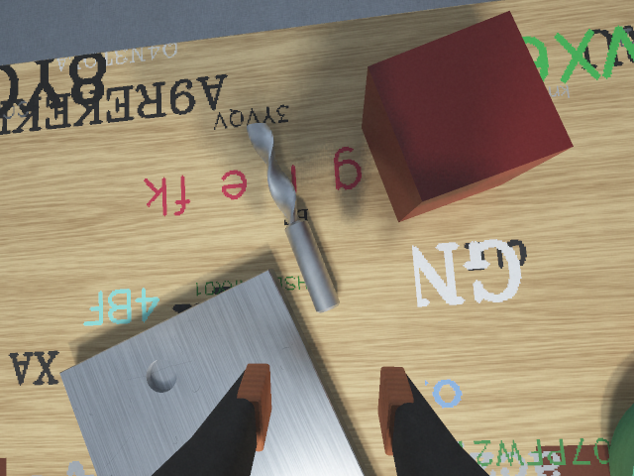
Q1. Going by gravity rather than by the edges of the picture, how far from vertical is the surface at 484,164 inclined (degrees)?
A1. 90°

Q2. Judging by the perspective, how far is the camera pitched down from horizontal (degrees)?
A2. 83°

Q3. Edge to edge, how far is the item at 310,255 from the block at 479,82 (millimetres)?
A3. 41 mm

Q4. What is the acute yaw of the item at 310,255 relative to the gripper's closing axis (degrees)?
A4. 67°

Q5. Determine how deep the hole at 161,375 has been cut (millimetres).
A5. 3 mm

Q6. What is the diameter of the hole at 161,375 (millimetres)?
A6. 15 mm

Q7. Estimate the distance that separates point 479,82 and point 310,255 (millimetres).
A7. 93 mm

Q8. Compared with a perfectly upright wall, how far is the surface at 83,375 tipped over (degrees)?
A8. 90°

